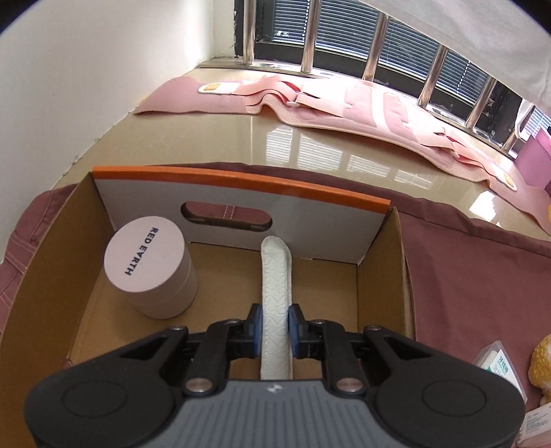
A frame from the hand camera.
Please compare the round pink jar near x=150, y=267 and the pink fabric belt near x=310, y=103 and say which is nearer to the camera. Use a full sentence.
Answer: Between the pink fabric belt near x=310, y=103 and the round pink jar near x=150, y=267, the nearer to the camera turns out to be the round pink jar.
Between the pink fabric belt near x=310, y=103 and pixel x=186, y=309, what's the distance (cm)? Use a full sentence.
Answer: Going straight from the pink fabric belt near x=310, y=103 to pixel x=186, y=309 covers 34.3cm.
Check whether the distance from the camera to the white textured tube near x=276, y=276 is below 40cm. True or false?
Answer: True.
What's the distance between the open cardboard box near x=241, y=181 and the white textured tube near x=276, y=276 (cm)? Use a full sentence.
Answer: The open cardboard box near x=241, y=181 and the white textured tube near x=276, y=276 sit about 6.3cm from each other.
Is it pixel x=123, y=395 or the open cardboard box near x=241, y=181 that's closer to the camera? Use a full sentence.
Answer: Of the open cardboard box near x=241, y=181 and pixel x=123, y=395, the one nearer the lens is pixel x=123, y=395.
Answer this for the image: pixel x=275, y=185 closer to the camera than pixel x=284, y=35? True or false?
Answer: True.
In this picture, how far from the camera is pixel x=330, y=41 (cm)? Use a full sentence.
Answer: The depth of pixel x=330, y=41 is 42.8cm.
